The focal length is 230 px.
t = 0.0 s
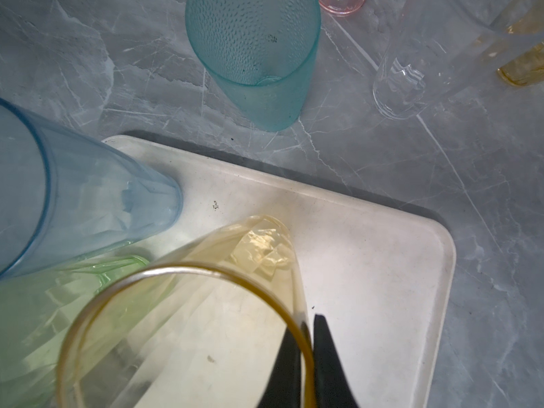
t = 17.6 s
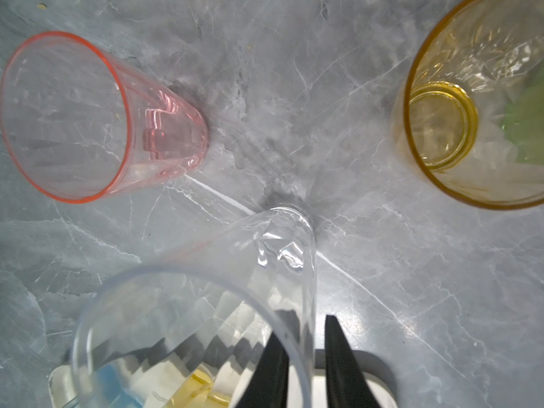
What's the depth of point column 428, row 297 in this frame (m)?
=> 0.182 meters.
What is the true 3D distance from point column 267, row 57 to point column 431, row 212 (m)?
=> 0.182 meters.
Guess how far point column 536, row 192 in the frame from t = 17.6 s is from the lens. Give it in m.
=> 0.082 meters.
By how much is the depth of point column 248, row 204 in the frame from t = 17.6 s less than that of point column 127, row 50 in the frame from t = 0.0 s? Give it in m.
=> 0.050 meters.
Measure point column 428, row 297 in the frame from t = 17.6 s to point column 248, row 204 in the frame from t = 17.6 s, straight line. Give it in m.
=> 0.176 meters.
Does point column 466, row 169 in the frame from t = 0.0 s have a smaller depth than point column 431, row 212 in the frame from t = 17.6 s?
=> No.
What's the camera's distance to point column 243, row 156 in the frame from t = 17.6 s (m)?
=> 0.210 meters.
